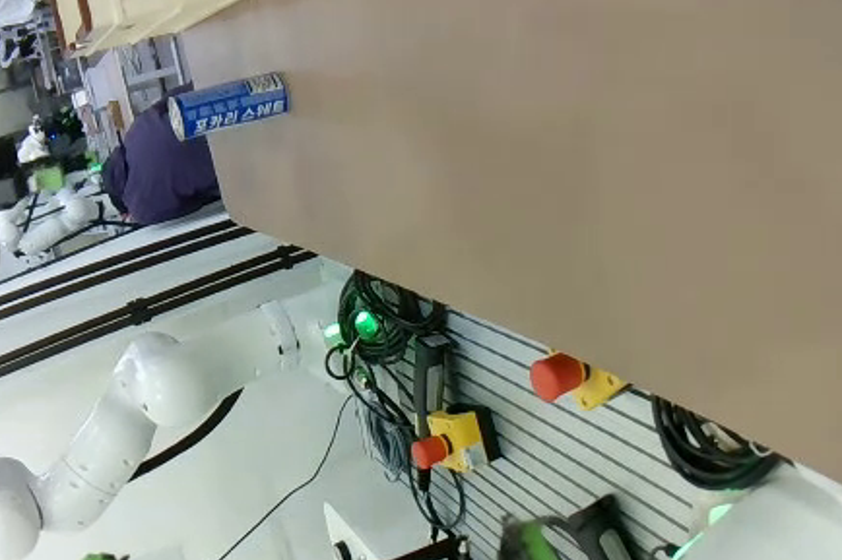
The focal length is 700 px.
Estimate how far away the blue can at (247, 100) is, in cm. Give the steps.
Actual size ~ 14.0 cm
Edges: (172, 121), (288, 89)
Apparent size = sqrt((288 - 172)**2 + (121 - 89)**2) = 120 px
Distance from the camera = focal length * actual size / apparent size = 700 * 14.0 / 120 = 81.7 cm
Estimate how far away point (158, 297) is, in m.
1.710
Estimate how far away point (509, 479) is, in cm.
88.7
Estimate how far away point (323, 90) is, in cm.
69.1
